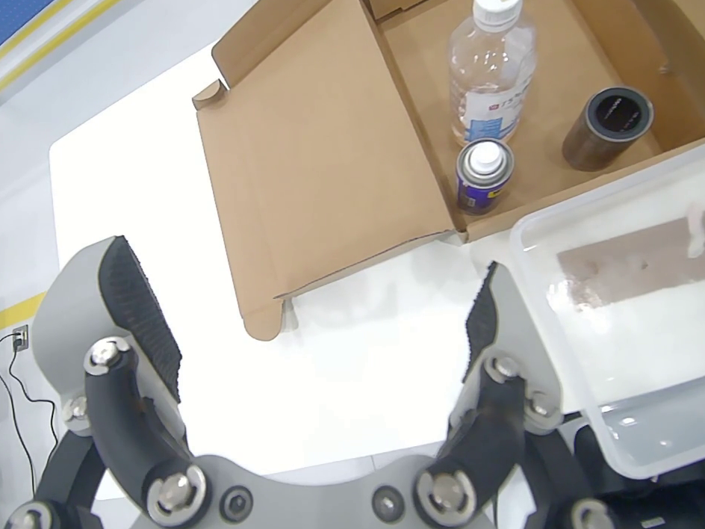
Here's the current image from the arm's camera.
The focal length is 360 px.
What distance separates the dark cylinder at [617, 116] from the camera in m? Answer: 0.296
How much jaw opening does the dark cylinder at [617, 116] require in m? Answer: 0.049
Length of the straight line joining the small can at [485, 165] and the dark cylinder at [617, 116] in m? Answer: 0.137
